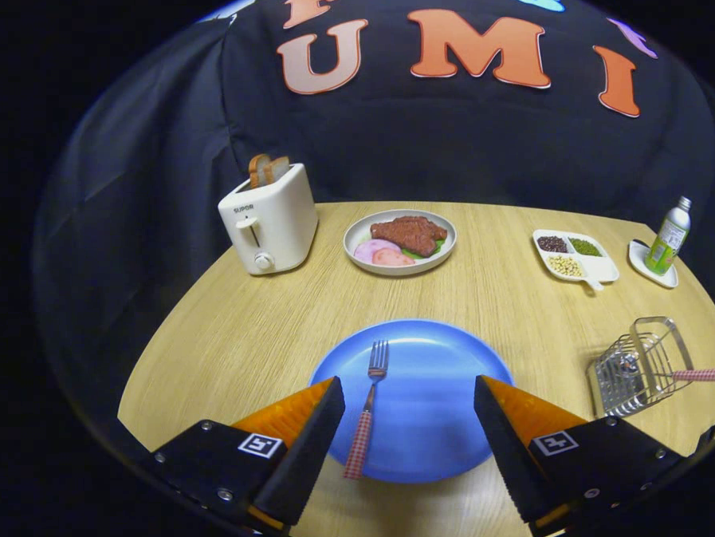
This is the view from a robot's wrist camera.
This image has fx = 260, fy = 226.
**Question:** Which of the two, the point at 575,139 or the round blue plate near 436,378, is further from the camera?
**Answer:** point at 575,139

**Question:** From the camera, how far is the checked-handled metal fork near 367,411 (cm)? Number only.
**Answer:** 20.1

**Question:** If I drew a straight line from the point at 516,256 to the checked-handled metal fork near 367,411, how long would it be (cm)? Number only.
**Answer:** 37.1

